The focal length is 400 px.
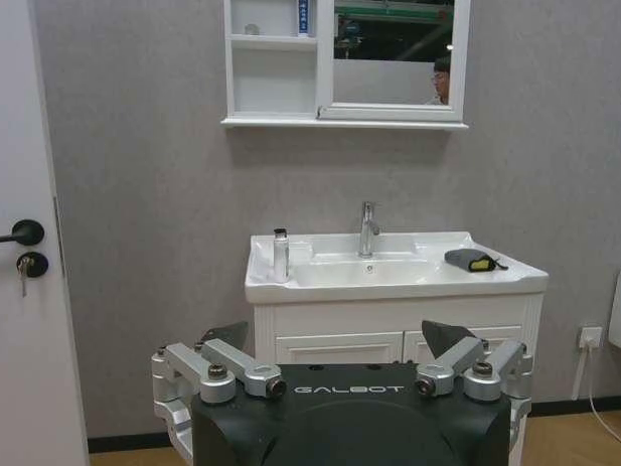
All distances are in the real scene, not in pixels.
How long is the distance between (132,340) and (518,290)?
4.211 ft

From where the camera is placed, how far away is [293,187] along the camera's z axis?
4.566 ft

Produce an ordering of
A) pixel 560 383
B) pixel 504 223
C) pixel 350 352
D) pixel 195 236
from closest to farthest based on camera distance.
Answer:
pixel 350 352
pixel 195 236
pixel 504 223
pixel 560 383

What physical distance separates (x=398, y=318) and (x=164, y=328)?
0.875 metres

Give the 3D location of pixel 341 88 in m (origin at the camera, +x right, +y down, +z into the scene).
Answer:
(0.100, -0.463, 1.271)

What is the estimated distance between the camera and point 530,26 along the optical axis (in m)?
1.382

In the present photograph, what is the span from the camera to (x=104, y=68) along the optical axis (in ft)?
4.131

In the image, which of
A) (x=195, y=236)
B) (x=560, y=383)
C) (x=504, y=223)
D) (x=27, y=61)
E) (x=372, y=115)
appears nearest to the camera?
(x=27, y=61)

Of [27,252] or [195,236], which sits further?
[195,236]

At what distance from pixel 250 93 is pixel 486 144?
86.6 cm

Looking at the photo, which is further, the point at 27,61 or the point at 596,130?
the point at 596,130

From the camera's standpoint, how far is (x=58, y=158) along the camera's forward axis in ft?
4.113

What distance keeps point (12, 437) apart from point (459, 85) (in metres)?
1.500

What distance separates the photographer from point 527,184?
149.5 cm

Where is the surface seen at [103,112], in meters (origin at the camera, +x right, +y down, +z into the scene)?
(-0.668, -0.389, 1.282)

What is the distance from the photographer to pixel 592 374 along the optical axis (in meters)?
1.684

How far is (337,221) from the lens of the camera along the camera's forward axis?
4.700 feet

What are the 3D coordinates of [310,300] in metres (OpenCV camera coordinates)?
(0.000, 0.166, 0.975)

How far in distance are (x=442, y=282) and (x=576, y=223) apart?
2.996 ft

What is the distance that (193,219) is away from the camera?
4.514 feet

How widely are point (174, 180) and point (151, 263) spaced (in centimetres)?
30.2

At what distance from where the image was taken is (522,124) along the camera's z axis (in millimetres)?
1448

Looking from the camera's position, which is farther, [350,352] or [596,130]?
[596,130]
